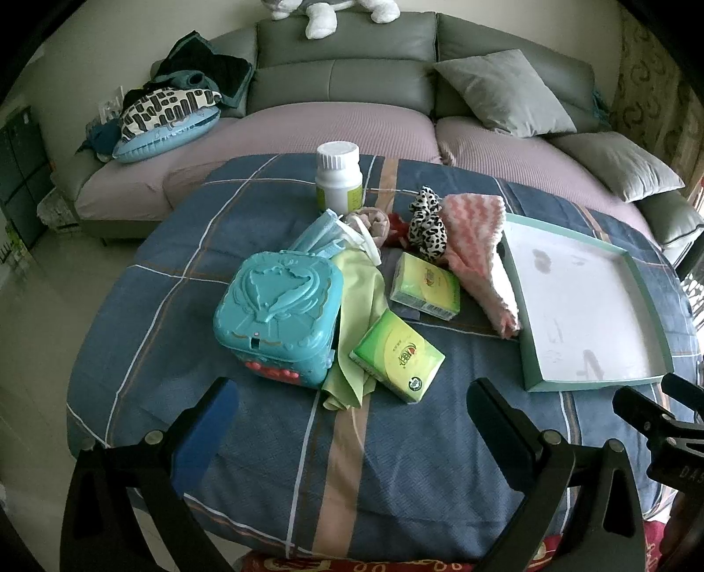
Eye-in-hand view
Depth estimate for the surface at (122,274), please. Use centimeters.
About 28.6 cm from the camera.
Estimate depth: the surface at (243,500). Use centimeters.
That's 15.2 cm.
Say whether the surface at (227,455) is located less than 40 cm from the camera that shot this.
yes
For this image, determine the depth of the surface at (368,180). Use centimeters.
Close to 39.9 cm.
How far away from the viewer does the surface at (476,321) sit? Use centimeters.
The surface at (476,321) sits about 24.6 cm away.
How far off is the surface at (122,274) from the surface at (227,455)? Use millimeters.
It comes to 304 mm.
